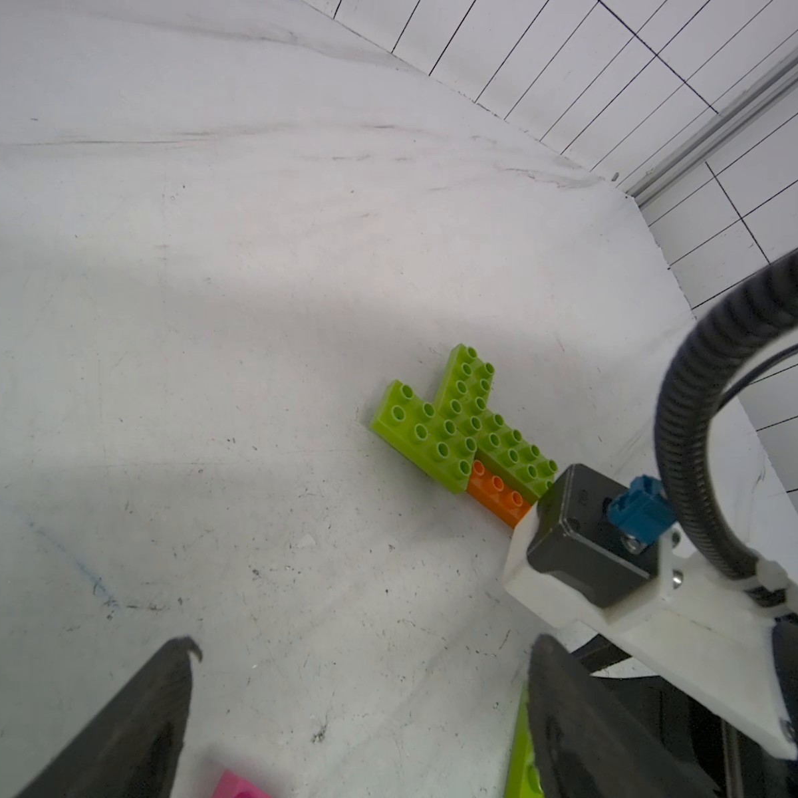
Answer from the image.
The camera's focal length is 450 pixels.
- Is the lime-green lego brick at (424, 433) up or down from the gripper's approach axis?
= down
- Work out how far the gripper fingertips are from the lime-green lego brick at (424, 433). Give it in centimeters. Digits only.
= 15.7
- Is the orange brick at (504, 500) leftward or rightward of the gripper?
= right
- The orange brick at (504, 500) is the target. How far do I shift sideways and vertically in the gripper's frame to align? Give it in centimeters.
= 10.2 to the right; 8.6 down
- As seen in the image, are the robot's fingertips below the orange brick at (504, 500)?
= yes
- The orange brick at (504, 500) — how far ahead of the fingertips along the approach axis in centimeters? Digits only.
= 15.5
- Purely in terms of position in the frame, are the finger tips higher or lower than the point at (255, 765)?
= higher
